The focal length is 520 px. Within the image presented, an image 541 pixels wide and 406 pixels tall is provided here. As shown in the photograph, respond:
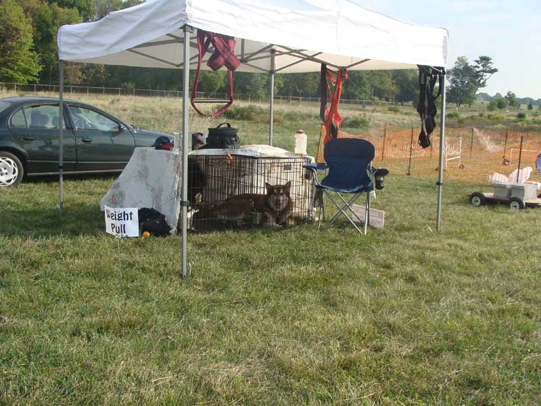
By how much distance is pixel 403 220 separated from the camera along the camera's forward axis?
6.85m

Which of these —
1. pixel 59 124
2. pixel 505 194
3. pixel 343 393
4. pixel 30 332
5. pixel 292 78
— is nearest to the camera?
pixel 343 393

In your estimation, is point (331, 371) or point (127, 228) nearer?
point (331, 371)

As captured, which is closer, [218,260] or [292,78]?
[218,260]

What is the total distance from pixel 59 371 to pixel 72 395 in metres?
0.24

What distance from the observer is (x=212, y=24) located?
4.27m

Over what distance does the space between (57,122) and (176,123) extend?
36.7ft

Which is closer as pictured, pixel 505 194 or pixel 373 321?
pixel 373 321

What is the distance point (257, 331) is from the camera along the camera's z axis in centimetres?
333

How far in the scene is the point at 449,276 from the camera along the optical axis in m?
4.61

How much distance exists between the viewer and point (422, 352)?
124 inches

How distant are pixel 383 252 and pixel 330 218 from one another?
63.7 inches

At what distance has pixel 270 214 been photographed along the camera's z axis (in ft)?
20.0

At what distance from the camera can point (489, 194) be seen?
846 centimetres

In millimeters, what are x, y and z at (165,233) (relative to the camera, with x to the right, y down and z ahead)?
(-1101, 322, 5453)

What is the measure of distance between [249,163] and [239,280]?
2054mm

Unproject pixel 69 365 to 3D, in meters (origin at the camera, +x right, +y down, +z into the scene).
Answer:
(-1.07, 0.86, 2.77)

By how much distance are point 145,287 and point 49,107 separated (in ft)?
18.2

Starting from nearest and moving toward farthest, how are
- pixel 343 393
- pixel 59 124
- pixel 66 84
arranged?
pixel 343 393, pixel 59 124, pixel 66 84

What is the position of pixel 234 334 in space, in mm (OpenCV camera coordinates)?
(-228, 829, 3283)

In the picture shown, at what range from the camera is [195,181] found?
5938mm

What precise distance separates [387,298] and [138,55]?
5222 mm

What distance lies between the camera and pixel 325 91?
24.2 ft
